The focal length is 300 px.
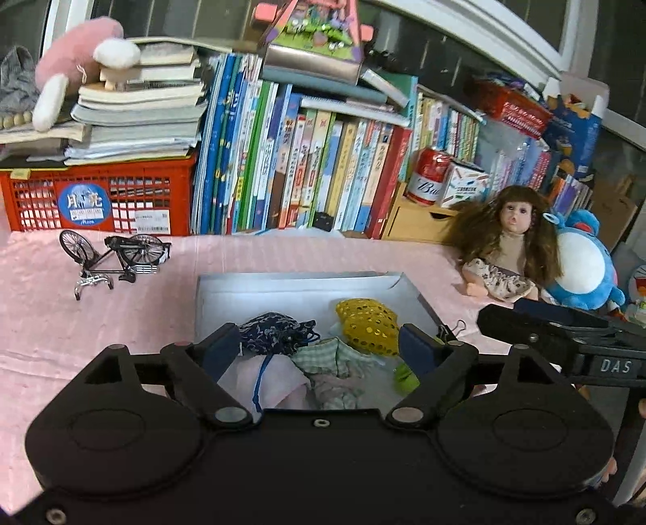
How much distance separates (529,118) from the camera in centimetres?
57.0

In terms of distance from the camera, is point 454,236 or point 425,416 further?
point 454,236

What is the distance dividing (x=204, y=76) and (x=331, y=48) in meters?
0.23

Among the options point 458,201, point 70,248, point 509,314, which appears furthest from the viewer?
point 458,201

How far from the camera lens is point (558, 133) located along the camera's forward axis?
2.002 feet

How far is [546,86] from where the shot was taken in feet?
2.02

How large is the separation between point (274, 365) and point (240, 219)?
333mm

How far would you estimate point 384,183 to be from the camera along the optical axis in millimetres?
556

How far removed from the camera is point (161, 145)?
345 millimetres

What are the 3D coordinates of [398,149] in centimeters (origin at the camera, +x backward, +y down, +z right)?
(-50.4, -18.7, 13.8)

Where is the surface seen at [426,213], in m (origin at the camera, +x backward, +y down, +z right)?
(-0.594, -0.085, 0.217)

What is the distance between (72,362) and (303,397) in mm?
249

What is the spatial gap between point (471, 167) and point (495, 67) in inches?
15.33

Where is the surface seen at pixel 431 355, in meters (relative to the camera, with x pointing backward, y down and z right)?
(-0.104, 0.038, 0.042)

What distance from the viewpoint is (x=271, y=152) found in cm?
46.4

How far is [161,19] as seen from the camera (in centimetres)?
46.2

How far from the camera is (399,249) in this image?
58.2cm

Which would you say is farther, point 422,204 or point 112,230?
point 422,204

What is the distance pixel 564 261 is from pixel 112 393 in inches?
26.50

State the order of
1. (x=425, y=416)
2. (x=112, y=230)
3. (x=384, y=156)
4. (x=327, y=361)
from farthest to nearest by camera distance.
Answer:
(x=384, y=156), (x=112, y=230), (x=327, y=361), (x=425, y=416)

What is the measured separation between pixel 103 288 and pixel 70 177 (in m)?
0.19

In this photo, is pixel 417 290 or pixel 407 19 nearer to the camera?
pixel 417 290

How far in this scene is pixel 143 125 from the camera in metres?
0.33
